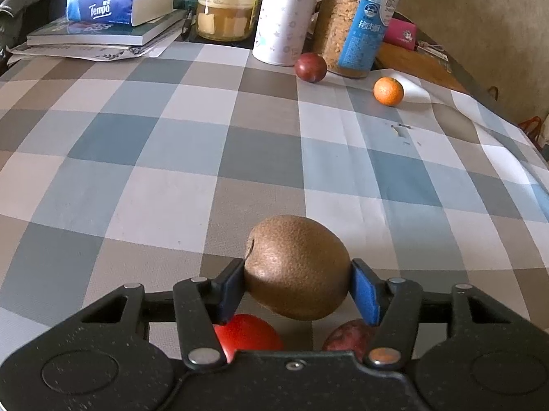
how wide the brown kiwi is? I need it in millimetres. Around 46 mm.
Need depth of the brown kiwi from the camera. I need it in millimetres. Around 123 mm.
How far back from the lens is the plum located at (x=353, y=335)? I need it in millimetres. Around 124 mm.
